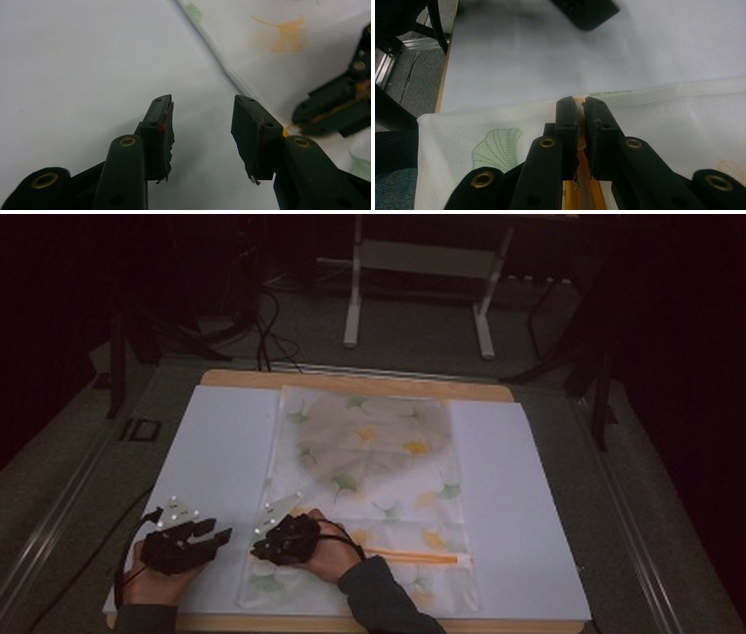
Prompt: What distance separates the orange zip at [580, 183] from point [423, 29]?
Response: The distance is about 1.30 meters.

Prompt: Give me the range from the camera to the orange zip at [580, 183].
Response: Looks like 0.09 meters.

Prompt: Let me know the depth of point [390, 137].
Response: Point [390, 137] sits about 0.25 meters away.

